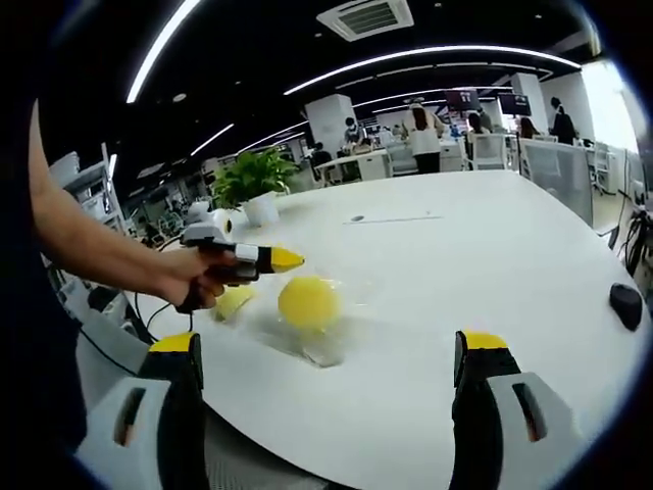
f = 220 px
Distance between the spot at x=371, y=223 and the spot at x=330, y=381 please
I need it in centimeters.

About 45.9 cm

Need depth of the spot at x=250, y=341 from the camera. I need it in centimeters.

About 30.0 cm

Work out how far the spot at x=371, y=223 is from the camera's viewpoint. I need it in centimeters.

About 59.9 cm

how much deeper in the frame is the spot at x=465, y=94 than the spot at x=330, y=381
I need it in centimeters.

About 188.1 cm

